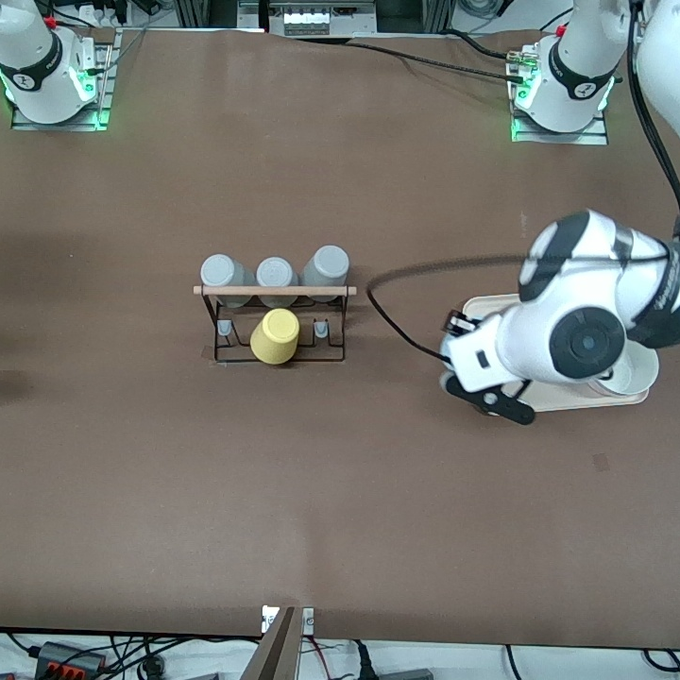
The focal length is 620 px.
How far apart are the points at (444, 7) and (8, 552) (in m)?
2.047
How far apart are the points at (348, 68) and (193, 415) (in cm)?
79.5
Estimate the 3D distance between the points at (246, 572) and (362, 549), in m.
0.192
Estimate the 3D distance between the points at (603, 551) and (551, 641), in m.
0.169
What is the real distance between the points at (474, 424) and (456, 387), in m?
0.359
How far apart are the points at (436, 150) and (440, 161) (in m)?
0.028
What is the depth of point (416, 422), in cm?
107.1
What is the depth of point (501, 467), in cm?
104.3
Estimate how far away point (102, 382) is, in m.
1.094
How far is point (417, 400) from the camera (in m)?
1.082
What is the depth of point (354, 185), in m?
1.224
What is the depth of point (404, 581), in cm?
99.0
